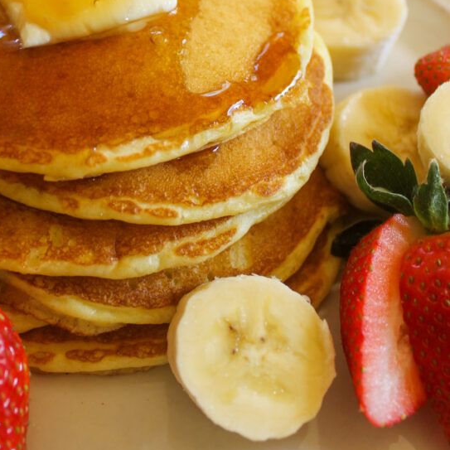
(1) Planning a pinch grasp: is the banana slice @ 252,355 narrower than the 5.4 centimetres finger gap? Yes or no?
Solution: yes
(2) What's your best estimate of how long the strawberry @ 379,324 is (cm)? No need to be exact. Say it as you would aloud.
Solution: four centimetres
